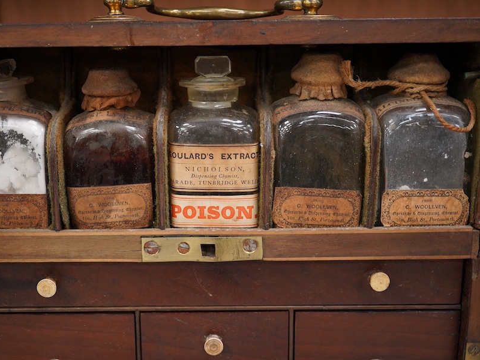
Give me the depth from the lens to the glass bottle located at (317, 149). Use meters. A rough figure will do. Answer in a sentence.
Seen from the camera, the glass bottle located at (317, 149) lies at a depth of 0.49 m.
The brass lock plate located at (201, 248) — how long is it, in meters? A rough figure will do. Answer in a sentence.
End to end, the brass lock plate located at (201, 248) spans about 0.08 m.
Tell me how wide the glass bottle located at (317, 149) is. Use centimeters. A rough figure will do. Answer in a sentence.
For the glass bottle located at (317, 149), the width is 6 cm.
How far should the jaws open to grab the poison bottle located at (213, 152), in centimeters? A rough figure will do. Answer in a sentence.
The estimated width of the poison bottle located at (213, 152) is 6 cm.
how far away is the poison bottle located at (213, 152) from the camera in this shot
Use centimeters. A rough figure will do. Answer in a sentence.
The poison bottle located at (213, 152) lies at roughly 49 cm from the camera.
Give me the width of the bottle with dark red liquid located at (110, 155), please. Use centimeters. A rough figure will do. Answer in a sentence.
To grasp the bottle with dark red liquid located at (110, 155), the gripper must open about 6 cm.
